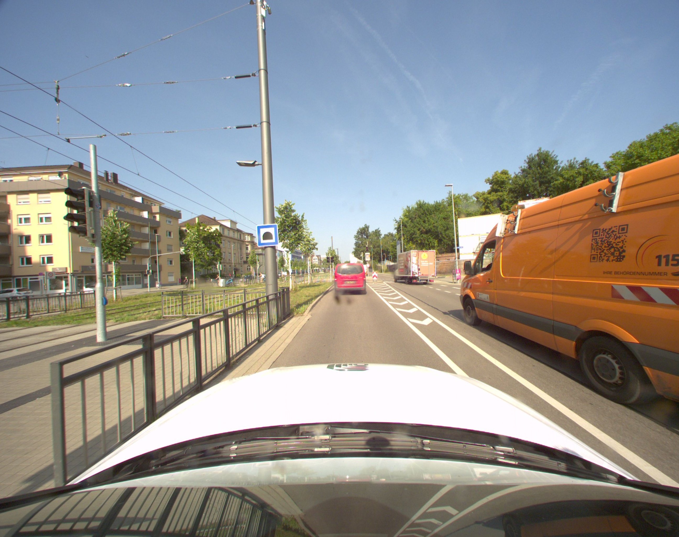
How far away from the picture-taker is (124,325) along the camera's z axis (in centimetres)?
791

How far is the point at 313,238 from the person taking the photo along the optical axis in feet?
85.4

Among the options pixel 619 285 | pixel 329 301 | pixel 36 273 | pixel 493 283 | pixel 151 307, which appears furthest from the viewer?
pixel 36 273

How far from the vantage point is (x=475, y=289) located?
243 inches

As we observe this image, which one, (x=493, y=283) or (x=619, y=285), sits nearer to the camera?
(x=619, y=285)

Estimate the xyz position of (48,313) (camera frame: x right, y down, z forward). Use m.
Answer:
(-15.31, 2.36, 13.15)

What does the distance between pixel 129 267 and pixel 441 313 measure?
50.4 meters

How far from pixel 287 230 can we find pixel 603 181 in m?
15.6

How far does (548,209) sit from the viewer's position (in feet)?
12.7

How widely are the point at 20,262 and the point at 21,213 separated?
6.42 metres

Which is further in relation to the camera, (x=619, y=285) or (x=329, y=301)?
(x=329, y=301)

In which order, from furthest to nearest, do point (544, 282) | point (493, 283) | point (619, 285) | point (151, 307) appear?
1. point (151, 307)
2. point (493, 283)
3. point (544, 282)
4. point (619, 285)

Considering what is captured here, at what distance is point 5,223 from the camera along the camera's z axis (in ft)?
117

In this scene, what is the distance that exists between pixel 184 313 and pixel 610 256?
1200cm

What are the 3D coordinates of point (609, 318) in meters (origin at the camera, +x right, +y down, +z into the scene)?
(2.94, 0.57, 2.82)

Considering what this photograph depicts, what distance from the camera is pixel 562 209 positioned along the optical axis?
11.8 ft

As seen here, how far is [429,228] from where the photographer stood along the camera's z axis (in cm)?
5283

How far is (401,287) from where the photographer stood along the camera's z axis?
19339 mm

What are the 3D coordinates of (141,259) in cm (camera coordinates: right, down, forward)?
(-3623, -134, 4527)

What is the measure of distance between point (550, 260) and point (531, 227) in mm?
753

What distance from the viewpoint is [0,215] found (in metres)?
34.6

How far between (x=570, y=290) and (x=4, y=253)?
184ft

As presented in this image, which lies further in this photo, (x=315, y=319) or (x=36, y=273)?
(x=36, y=273)
